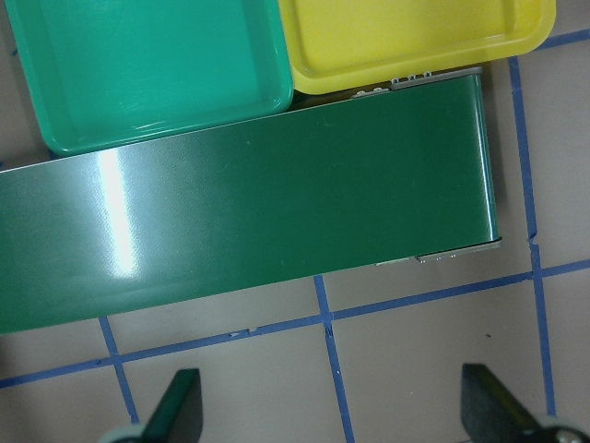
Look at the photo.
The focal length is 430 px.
Need depth of the spot at pixel column 216, row 409 from the camera. Answer in cm. Round it. Use a full sentence.

The distance from the camera to the spot at pixel column 216, row 409 comes out to 51 cm.

Can you measure the spot at pixel column 387, row 52 to the spot at pixel column 116, row 82 in cm? Round it. Use a full sentence.

The direct distance between the spot at pixel column 387, row 52 and the spot at pixel column 116, row 82 works out to 28 cm.

distance from the spot at pixel column 24, row 277 to the spot at pixel column 216, row 409 in cm? Round it. Use a full sentence.

The segment joining the spot at pixel column 24, row 277 and the spot at pixel column 216, row 409 has a length of 26 cm.

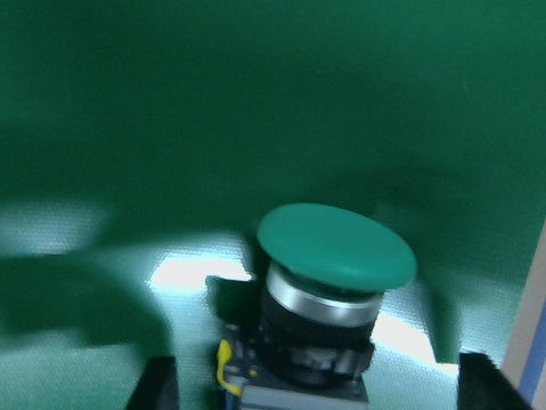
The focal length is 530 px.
Need depth of the spot at pixel column 265, row 279 from the camera. Answer in cm. Round it. Use a full sentence.

The distance from the camera to the spot at pixel column 265, row 279 comes out to 14 cm.

Can you measure the spot at pixel column 265, row 279 to the spot at pixel column 133, row 224 in cm? Round it. Use a full sentence.

The direct distance between the spot at pixel column 265, row 279 and the spot at pixel column 133, row 224 works out to 4 cm.

distance from the spot at pixel column 160, row 190 to the spot at pixel column 418, row 34 in cm? Round it. Use a full sentence.

The segment joining the spot at pixel column 160, row 190 and the spot at pixel column 418, row 34 has a length of 7 cm.

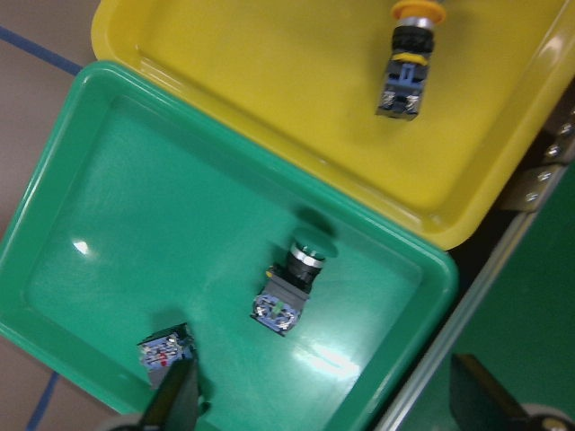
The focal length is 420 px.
Need depth of the spot at pixel column 378, row 256 from the camera. Answer in cm. Round it. Use a full sentence.

The distance from the camera to the spot at pixel column 378, row 256 comes out to 34 cm.

Can you measure the spot at pixel column 60, row 105 to the spot at pixel column 237, row 404 in cm? Round it. Use a full sentence.

The direct distance between the spot at pixel column 60, row 105 and the spot at pixel column 237, row 404 works out to 31 cm.

distance from the spot at pixel column 543, row 382 to the spot at pixel column 475, row 250 in cm? Round it. Use a full sentence.

The segment joining the spot at pixel column 543, row 382 and the spot at pixel column 475, row 250 has a length of 10 cm.

